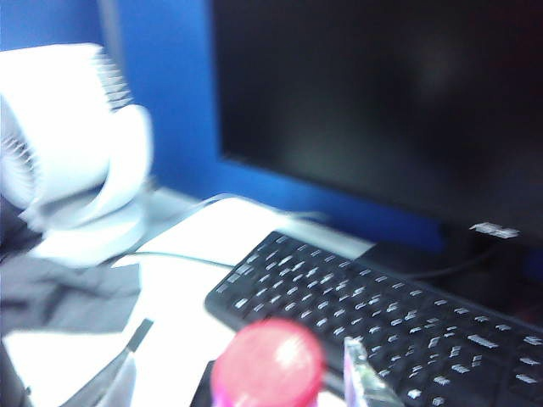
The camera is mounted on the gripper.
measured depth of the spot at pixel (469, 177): 0.327m
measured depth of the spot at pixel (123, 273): 0.476m
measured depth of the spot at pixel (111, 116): 0.513m
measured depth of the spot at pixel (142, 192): 0.771m
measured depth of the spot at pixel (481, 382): 0.330m
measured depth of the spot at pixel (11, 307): 0.399m
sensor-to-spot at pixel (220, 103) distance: 0.440m
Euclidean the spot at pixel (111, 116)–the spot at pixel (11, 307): 0.256m
